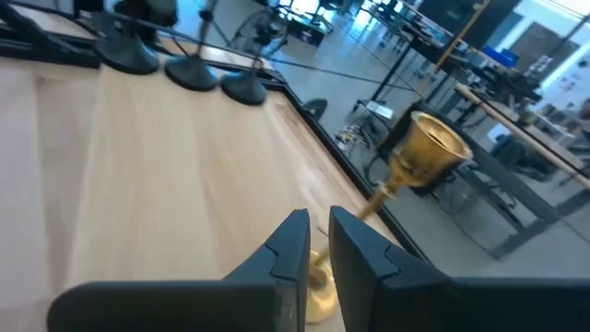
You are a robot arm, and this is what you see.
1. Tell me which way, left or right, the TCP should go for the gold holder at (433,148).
right
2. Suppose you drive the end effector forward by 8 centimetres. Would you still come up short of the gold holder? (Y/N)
N
